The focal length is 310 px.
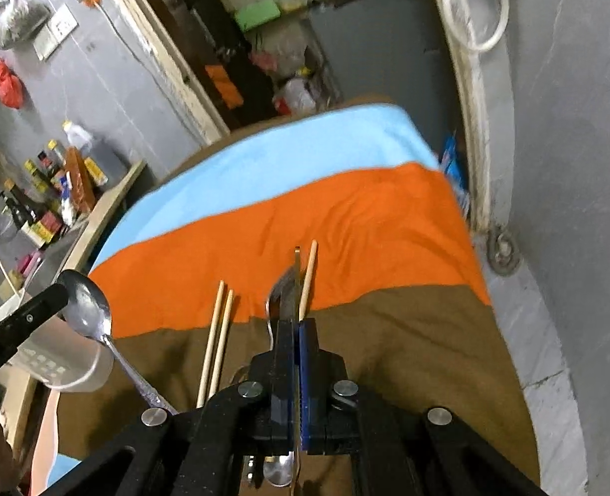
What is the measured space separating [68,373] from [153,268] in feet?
0.550

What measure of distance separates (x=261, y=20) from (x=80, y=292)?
5.921 ft

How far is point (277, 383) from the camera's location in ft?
0.268

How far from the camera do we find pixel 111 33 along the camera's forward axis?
0.507 meters

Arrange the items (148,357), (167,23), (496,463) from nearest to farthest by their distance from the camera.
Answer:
(496,463), (148,357), (167,23)

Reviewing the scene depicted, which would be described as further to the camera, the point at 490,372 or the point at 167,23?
the point at 167,23

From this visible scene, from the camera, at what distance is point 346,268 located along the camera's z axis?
0.802 feet

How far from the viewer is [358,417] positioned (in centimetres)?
6.9

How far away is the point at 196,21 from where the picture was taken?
44.15 inches

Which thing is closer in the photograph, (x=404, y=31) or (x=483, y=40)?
(x=483, y=40)

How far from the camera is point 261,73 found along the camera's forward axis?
1.487 m

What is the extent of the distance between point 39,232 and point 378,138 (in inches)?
38.05

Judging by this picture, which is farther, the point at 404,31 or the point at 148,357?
the point at 404,31

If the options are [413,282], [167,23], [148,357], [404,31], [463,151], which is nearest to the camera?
[413,282]

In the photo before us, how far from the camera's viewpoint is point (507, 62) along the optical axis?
553mm

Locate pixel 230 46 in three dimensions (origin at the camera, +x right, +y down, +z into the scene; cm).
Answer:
(-35.7, -100.3, 125.4)

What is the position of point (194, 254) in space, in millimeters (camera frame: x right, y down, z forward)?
(-122, 8, 326)

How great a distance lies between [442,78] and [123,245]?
3.865 ft

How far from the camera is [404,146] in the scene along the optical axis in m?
0.327

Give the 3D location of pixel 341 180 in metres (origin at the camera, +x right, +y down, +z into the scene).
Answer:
(0.038, -0.070, 0.313)

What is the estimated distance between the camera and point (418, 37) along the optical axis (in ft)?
2.792

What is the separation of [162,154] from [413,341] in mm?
836

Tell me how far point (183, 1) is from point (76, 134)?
3.220 ft
